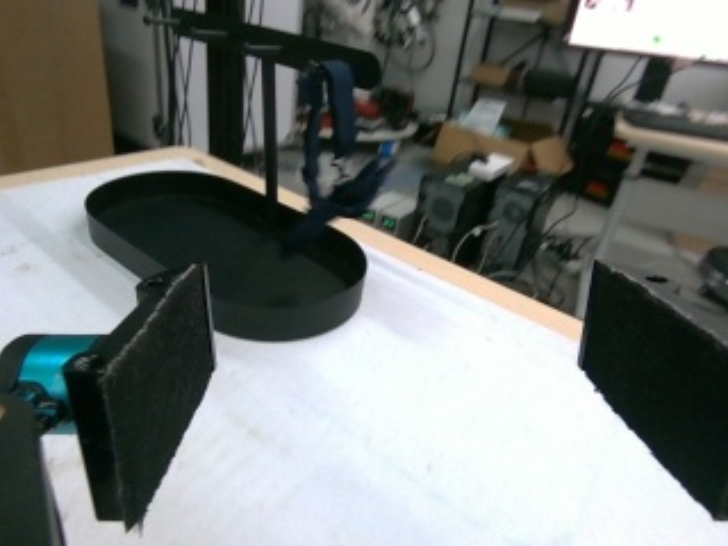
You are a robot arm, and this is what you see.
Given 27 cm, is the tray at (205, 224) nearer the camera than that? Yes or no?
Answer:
no
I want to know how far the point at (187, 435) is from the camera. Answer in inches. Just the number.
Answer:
10.8
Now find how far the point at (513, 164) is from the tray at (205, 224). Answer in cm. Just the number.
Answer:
157.2
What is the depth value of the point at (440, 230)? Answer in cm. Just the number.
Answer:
170.6
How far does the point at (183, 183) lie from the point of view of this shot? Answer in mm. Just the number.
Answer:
544
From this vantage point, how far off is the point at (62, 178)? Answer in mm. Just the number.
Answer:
577
